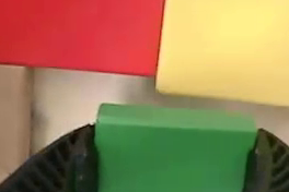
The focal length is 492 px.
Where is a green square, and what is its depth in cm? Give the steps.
Position in the image: (168, 180)
Edges: (99, 175), (243, 191)
Size in the image = √((243 − 99)² + (191 − 175)²) = 145 px
Physical size ≈ 3.4 cm
Depth = focal length × physical size ÷ size in the image = 492 × 3.4 ÷ 145 = 11.5 cm
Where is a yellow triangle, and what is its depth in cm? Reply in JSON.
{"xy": [251, 2], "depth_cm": 12.0}
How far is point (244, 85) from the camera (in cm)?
12.7
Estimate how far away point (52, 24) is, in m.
0.120
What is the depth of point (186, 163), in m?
0.112
